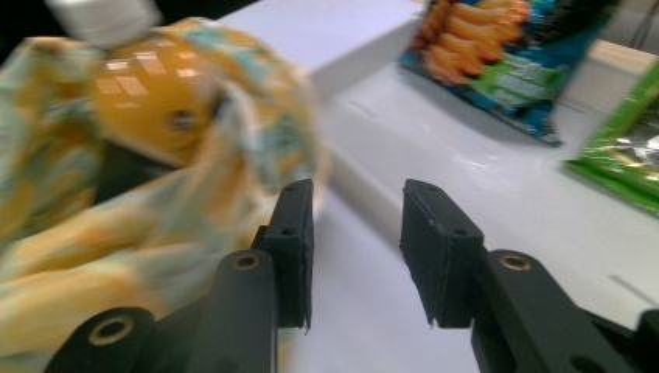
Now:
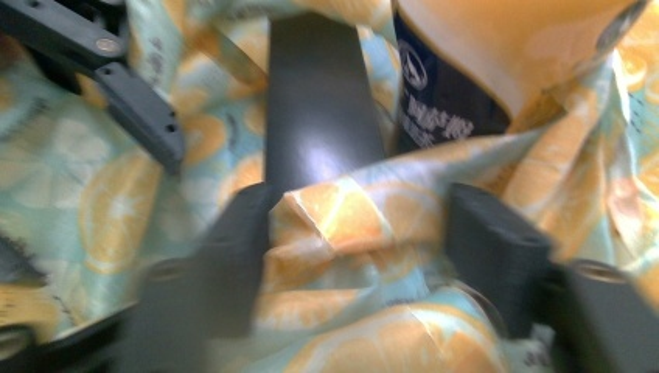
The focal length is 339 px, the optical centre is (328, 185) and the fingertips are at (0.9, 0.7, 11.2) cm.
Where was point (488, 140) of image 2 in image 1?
[172, 174]
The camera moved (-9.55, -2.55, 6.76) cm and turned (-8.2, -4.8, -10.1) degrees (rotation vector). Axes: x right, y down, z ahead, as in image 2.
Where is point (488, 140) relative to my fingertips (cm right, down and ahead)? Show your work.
Match in image 1: (172, 174)
Lens distortion: small
Corrected for the turn = (172, 174) rotated by (8.2, 4.8, 10.1) degrees = (211, 102)
Parallax in x = 211 - 488 = -277 px
Pixels from centre = 211 - 328 = -117 px
Depth = (focal length · move right - pixels from centre · move ahead) / parallax = (339 · (-9.55) - (-117) · 6.76) / (-277) = (-3237.45 - (-790.92)) / (-277) = -2446.53 / (-277) = 8.8 cm
Right of the camera = (x - centre x) · depth / focal length = (488 - 328) · 8.8 / 339 = 4.2 cm
Down from the camera = (y - centre y) · depth / focal length = (140 - 185) · 8.8 / 339 = -1.2 cm
Offset = (right, down, depth) - fingertips = (4.2, -1.2, 8.8) - (0.9, 0.7, 11.2) = (3.3, -1.9, -2.4) cm
Is that point where the fingertips would close? no
